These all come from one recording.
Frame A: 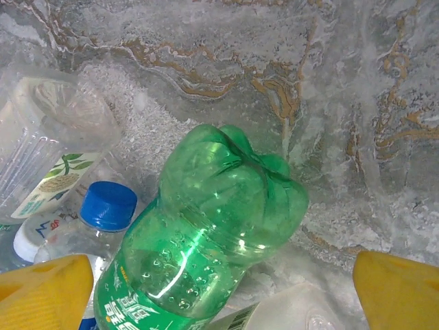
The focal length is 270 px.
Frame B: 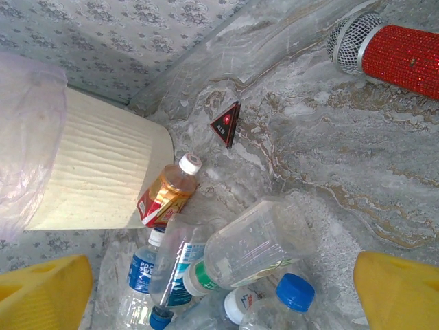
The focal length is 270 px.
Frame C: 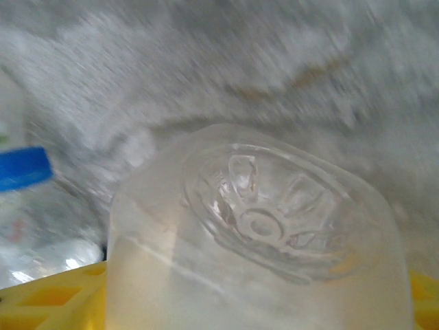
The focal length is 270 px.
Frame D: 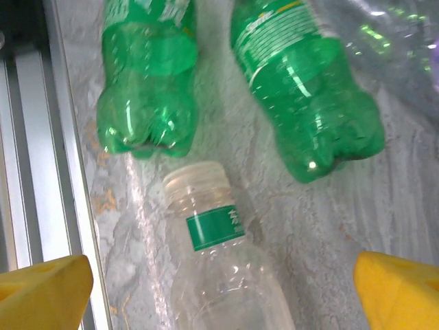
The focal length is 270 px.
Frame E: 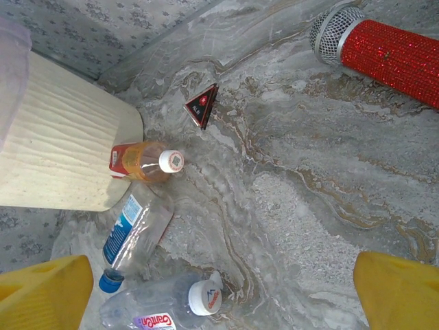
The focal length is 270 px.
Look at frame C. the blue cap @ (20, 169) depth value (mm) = 131
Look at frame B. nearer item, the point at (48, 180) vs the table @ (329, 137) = table @ (329, 137)
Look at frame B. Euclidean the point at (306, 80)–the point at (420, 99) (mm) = 117
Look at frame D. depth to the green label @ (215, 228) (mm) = 146
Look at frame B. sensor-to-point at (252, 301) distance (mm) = 275
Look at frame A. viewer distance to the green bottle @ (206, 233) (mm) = 102
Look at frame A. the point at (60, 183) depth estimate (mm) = 175
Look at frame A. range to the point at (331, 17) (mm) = 123
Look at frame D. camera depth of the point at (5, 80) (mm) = 212
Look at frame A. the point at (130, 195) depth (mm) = 165
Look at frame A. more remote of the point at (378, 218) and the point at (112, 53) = point at (112, 53)
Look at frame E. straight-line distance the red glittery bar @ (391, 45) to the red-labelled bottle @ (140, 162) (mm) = 299
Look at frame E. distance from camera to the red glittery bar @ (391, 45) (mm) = 198
